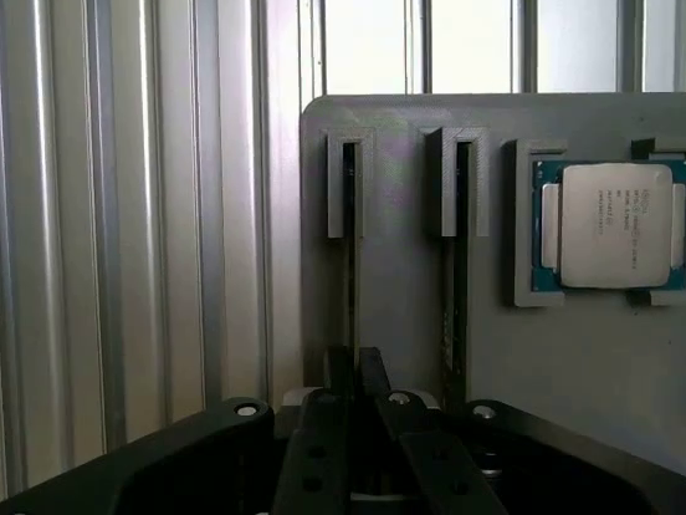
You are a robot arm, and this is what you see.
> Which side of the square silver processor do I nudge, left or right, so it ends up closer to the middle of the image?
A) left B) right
B
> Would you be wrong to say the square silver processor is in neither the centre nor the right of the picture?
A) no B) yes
B
